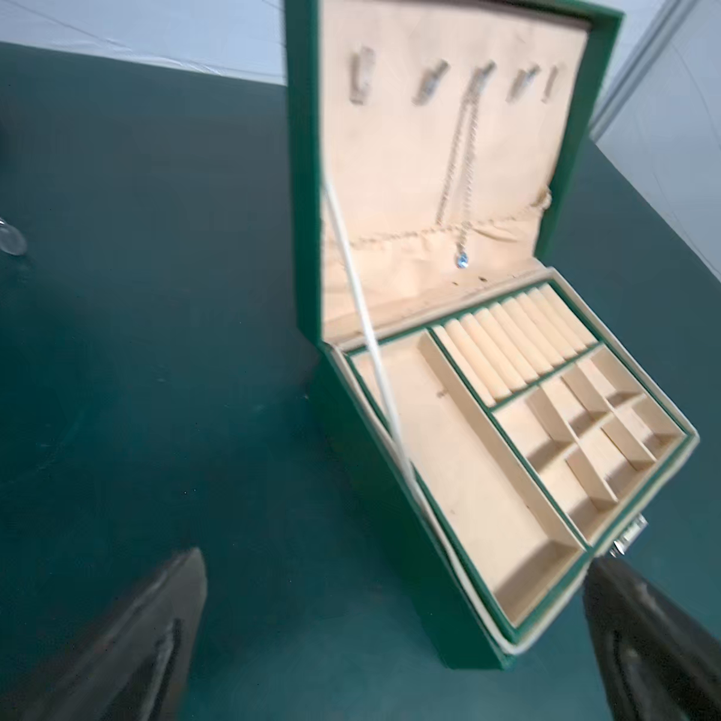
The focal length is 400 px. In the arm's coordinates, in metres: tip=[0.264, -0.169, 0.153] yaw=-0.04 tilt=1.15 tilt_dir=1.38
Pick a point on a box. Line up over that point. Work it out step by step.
Box: pixel (443, 96)
Where the gripper would land: (301, 631)
Offset right in the image: about 0.020 m
Offset up in the image: about 0.212 m
Image right, in the arm's axes = (cos(yaw), sin(yaw)) = (cos(-0.04), sin(-0.04)) = (0.999, -0.040)
Image up, in the arm's axes = (-sin(yaw), cos(yaw)) = (0.040, 0.999)
Move = offset right * image right + offset up * image up = 0.020 * (0.999, -0.040) + 0.212 * (0.040, 0.999) = (0.028, 0.211) m
Goal = tip + move = (0.264, -0.169) + (0.028, 0.211) = (0.292, 0.042) m
Length of the move = sqrt(0.028^2 + 0.211^2) = 0.213 m
Lined up before moving (within 0.02 m)? 0.213 >= 0.02, so no
